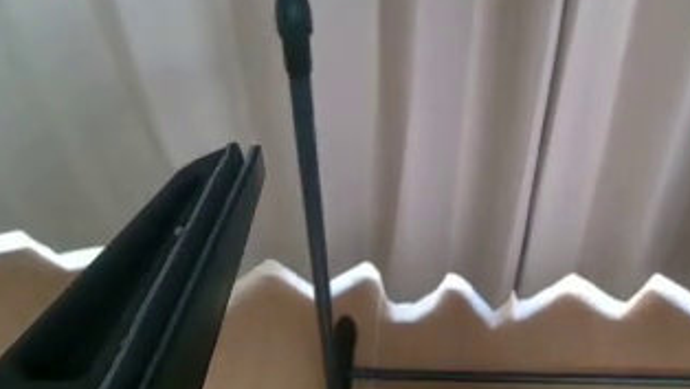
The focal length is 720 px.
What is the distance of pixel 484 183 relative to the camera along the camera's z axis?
120.3cm

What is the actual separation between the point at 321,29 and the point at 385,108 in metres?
0.16

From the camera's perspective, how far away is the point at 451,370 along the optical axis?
134.2cm

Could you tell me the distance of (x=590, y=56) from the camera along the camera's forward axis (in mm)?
971

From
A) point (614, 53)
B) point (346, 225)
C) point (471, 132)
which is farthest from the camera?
point (346, 225)

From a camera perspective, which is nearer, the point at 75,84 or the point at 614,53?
the point at 614,53

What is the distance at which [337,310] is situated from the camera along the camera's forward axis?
1458 millimetres

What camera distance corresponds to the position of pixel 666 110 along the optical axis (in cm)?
102.5

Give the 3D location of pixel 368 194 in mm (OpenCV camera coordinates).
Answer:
(45, 0, 1274)

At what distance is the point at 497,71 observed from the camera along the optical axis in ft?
3.40

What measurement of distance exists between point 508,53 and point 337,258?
0.58m

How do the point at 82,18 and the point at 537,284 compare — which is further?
the point at 537,284

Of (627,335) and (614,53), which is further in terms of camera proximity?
(627,335)

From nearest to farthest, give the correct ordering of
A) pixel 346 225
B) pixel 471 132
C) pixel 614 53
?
pixel 614 53 < pixel 471 132 < pixel 346 225

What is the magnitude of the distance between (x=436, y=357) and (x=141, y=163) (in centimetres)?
63.0

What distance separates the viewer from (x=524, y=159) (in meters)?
1.10

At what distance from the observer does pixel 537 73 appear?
98.3 cm

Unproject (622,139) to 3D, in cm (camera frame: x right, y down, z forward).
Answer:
(44.9, -8.9, 111.3)

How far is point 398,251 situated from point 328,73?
0.38 metres

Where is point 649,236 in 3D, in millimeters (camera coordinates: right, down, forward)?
(548, 75, 1233)

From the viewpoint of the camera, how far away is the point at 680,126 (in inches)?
40.95

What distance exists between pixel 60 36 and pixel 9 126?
0.24m

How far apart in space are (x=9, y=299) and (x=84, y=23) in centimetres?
70.6
